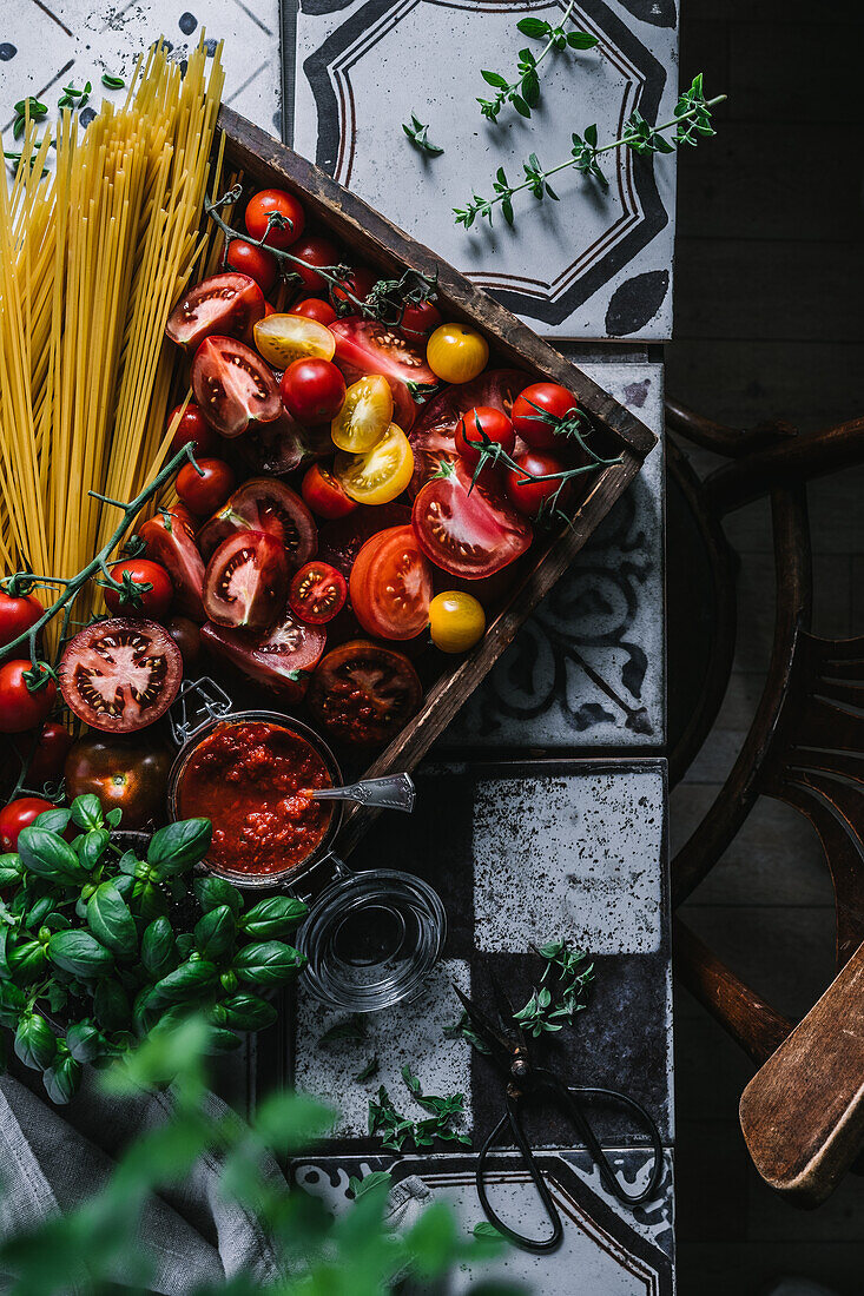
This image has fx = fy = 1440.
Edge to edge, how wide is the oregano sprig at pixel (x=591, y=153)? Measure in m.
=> 0.034
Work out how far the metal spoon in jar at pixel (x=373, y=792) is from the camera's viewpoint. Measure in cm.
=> 70.8
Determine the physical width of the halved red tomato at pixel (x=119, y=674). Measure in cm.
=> 6.0
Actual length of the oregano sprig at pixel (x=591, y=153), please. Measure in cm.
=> 16.0
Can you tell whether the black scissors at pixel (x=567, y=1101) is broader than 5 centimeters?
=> yep
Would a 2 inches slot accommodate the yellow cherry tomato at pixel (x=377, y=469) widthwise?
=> yep
